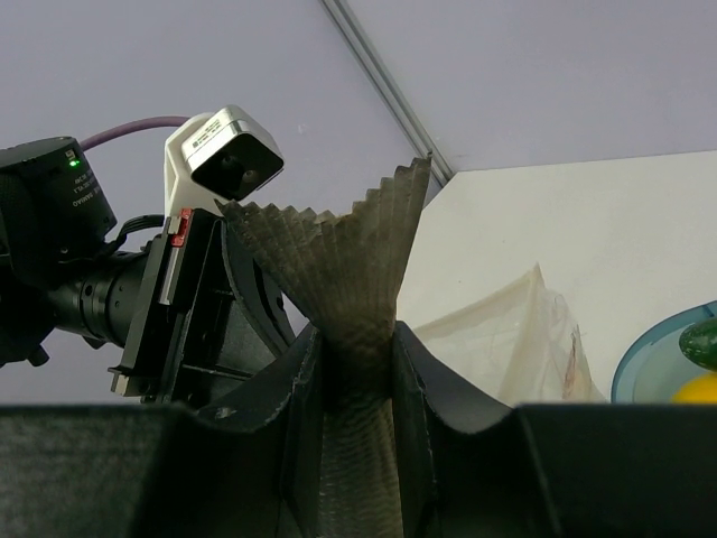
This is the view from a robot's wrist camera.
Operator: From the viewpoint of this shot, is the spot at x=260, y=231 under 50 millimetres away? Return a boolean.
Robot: false
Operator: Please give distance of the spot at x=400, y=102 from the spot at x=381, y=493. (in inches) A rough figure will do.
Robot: 34
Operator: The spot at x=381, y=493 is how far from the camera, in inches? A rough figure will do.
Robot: 5
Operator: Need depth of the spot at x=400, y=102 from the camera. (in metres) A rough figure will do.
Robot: 0.87
